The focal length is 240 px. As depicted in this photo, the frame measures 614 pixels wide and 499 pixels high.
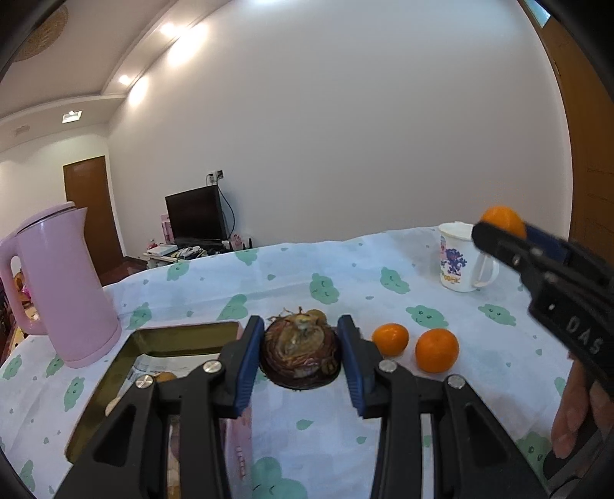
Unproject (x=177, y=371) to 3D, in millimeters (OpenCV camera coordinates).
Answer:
(-141, 125, 222)

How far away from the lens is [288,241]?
160.8 centimetres

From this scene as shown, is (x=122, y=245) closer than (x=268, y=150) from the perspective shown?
No

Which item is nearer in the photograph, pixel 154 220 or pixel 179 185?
pixel 179 185

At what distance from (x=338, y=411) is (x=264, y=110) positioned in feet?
5.436

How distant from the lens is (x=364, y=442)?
137 millimetres

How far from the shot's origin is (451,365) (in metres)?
0.176

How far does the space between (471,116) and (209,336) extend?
4.655 feet

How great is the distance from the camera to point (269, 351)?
9.8 centimetres

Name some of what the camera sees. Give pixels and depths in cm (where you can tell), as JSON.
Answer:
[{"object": "tall pink kettle", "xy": [65, 284]}, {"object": "mandarins", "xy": [390, 339], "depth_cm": 21.8}, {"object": "orange", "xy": [503, 218]}, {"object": "dark brown round fruit", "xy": [301, 351], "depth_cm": 9.6}, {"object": "white printed mug", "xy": [457, 261], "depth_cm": 30.3}, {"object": "open tin", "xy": [184, 331], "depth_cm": 23.9}]

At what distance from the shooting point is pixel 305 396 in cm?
19.2

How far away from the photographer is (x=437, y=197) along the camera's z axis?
3.508ft

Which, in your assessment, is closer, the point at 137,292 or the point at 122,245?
the point at 137,292

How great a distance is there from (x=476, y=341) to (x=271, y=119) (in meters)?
1.586

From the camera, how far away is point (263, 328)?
11.1 cm

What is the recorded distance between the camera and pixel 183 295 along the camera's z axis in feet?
1.172

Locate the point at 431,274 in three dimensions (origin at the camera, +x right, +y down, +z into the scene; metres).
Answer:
(0.237, 0.021, 0.380)

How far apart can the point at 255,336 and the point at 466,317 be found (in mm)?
294
